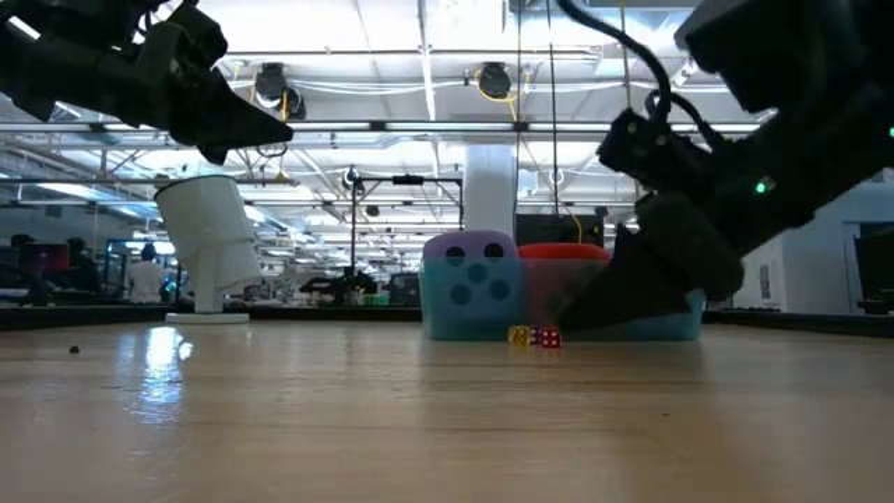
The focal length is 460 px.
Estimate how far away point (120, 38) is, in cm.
41.6
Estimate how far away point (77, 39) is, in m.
0.380
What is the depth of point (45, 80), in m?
0.372
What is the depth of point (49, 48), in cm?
36.8
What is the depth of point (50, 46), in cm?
36.9
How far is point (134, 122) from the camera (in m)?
0.406
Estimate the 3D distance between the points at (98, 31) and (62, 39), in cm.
2.8
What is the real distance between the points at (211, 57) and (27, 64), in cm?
13.7
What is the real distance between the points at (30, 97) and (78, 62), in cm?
5.2
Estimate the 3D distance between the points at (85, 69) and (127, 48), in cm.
3.6
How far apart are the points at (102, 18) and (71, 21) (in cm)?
2.3
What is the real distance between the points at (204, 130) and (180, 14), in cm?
10.4
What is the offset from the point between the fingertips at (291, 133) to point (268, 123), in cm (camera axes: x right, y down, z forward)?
-1.6, -0.5, -1.4
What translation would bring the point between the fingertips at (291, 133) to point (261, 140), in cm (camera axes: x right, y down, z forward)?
-2.6, 0.7, -0.3
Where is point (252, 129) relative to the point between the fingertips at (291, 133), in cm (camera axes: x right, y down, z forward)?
-2.8, 0.1, -2.0
